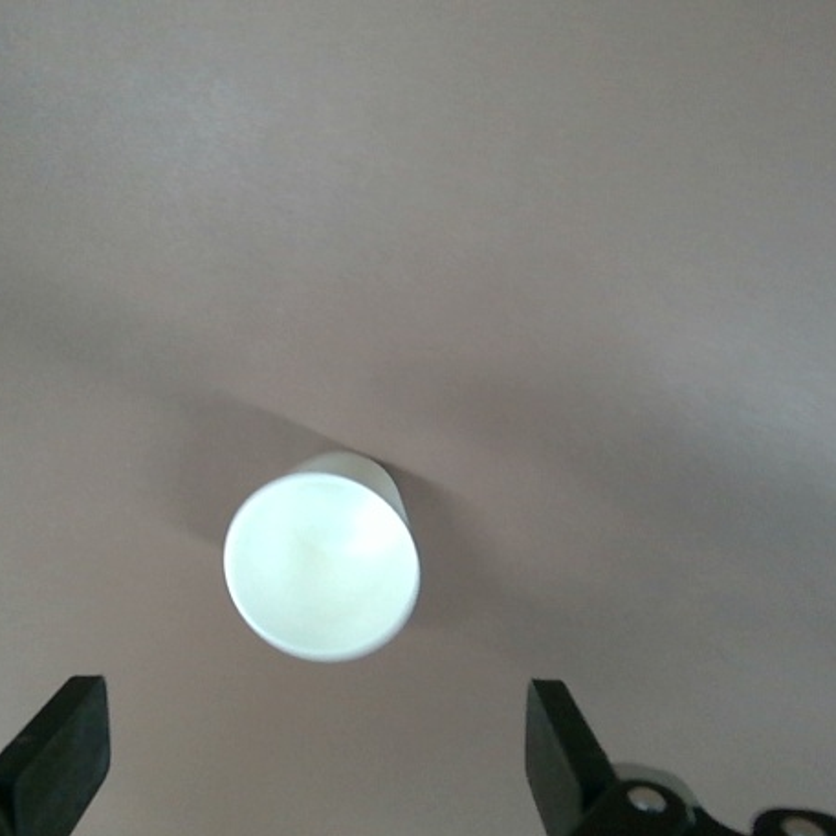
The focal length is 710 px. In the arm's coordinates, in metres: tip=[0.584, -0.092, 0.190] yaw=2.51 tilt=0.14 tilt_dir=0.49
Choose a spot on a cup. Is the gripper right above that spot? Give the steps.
Cup: pixel (319, 565)
Spot straight below the gripper: (356, 529)
Offset right in the picture ≈ -0.015 m
Offset up in the picture ≈ -0.015 m
Picture right, in the arm's axes = (cos(yaw), sin(yaw)) = (cos(2.51), sin(2.51)) = (-0.807, 0.590)
Picture up, in the arm's axes = (-sin(yaw), cos(yaw)) = (-0.590, -0.807)
Move = offset right * picture right + offset up * picture up = -0.015 * (-0.807, 0.590) + (-0.015) * (-0.590, -0.807) = (0.021, 0.003) m
Goal = tip + move = (0.584, -0.092) + (0.021, 0.003) = (0.605, -0.089) m
Length of the move = sqrt(0.021^2 + 0.003^2) = 0.021 m
Lined up (within 0.02 m)? 0.021 >= 0.02, so no
